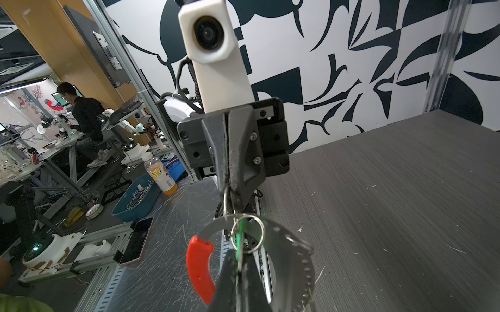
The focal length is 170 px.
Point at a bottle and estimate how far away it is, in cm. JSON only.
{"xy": [153, 165], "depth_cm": 71.5}
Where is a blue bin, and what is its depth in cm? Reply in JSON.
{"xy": [127, 215], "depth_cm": 68.4}
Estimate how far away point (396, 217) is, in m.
0.42
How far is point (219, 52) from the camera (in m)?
0.12
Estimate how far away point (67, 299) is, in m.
0.56
